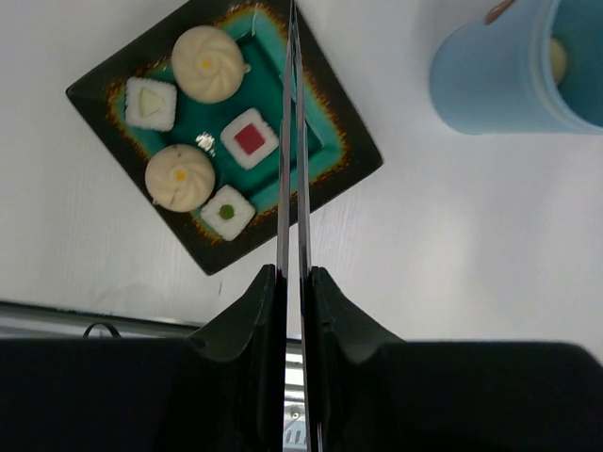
Find the distance between the spot at pixel x=495, y=250 and the camera. Round it. approximately 41 centimeters
The spot at pixel x=335, y=221 is how far from the camera? Round it. approximately 38 centimeters
Depth-wise, which is further back, the spot at pixel x=341, y=341 or the spot at pixel x=572, y=298? the spot at pixel x=572, y=298
Estimate the camera's range to the spot at pixel x=76, y=222. Round it. approximately 36 centimeters
Q: distance between the spot at pixel x=341, y=341 and the spot at pixel x=335, y=221? Round it. approximately 31 centimeters
Camera distance of the spot at pixel x=272, y=23? Round it. approximately 31 centimeters
Work out how far the spot at pixel x=126, y=121 is from the camera's viewpoint. Round it. approximately 31 centimeters
